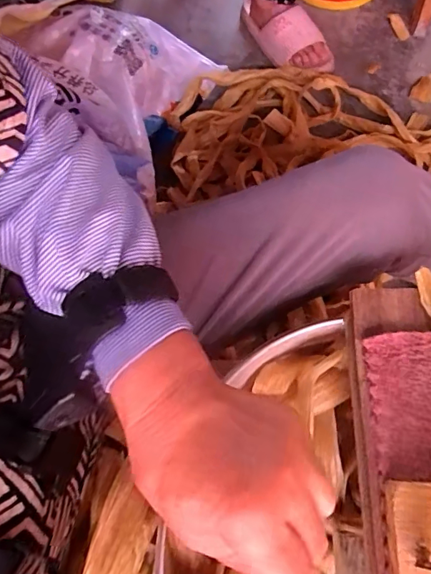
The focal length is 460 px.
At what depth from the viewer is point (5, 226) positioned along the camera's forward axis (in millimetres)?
287

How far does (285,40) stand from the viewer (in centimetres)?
77.9

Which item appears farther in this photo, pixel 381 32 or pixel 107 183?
pixel 381 32

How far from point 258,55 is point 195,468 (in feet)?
2.700

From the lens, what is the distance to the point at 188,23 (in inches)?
35.10

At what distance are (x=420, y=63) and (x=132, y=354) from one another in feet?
2.772

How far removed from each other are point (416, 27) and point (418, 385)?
0.796m

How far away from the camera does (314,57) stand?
2.626ft

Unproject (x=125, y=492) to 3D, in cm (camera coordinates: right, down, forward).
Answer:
(-6.1, 14.4, 38.8)

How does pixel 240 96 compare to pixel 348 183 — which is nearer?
pixel 348 183

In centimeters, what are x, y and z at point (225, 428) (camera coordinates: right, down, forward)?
(0.7, 6.8, 25.4)

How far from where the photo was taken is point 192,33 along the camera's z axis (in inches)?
34.78

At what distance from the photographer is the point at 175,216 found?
0.432m

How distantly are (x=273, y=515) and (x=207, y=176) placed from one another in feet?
1.870

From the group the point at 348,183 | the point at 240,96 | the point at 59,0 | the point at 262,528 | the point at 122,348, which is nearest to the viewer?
the point at 262,528

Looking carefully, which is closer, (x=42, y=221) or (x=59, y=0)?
(x=42, y=221)

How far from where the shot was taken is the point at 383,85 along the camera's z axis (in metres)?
0.797

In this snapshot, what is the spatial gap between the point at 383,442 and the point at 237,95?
0.660m

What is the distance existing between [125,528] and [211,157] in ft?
1.755

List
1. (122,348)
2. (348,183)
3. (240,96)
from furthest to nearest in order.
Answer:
(240,96), (348,183), (122,348)

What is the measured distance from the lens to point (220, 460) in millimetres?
244

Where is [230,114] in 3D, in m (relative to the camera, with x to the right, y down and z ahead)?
(0.026, -0.301, 0.748)

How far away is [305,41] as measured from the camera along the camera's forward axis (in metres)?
0.784
